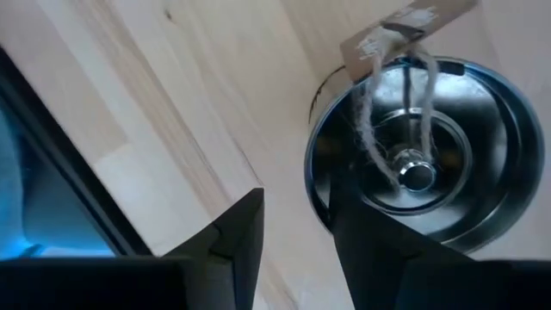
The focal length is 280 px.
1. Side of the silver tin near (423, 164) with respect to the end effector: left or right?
right
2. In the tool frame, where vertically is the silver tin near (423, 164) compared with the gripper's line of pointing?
up 0.020 meters
